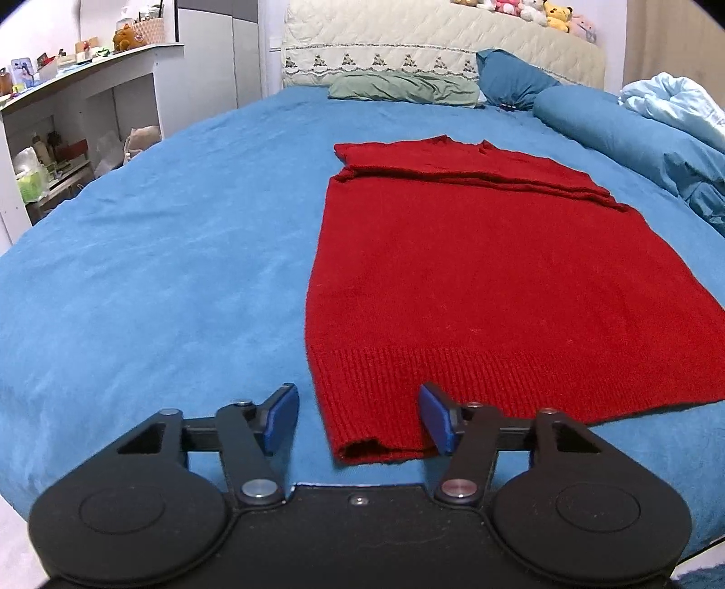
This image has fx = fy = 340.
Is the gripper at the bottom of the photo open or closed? It is open.
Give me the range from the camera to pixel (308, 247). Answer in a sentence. I'd estimate 0.253 m.
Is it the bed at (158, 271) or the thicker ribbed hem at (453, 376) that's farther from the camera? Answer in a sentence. The bed is farther.
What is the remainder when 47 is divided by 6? The remainder is 5.
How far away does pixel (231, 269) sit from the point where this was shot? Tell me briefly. Estimated at 0.230 m.
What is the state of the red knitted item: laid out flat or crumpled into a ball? Laid out flat
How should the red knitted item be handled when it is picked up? It should be grasped gently and lifted slowly so that the knit does not stretch or snag.
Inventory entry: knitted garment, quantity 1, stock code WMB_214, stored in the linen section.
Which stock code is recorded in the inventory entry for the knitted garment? WMB_214
